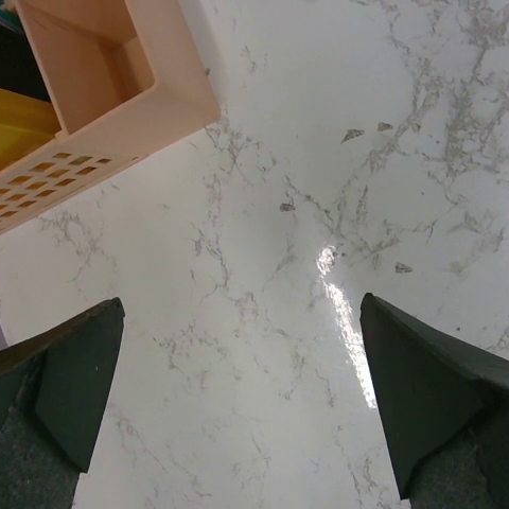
Would you say the tan wooden holder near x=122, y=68 is less than 20 inches from the gripper's fingertips? Answer yes or no.

Yes.

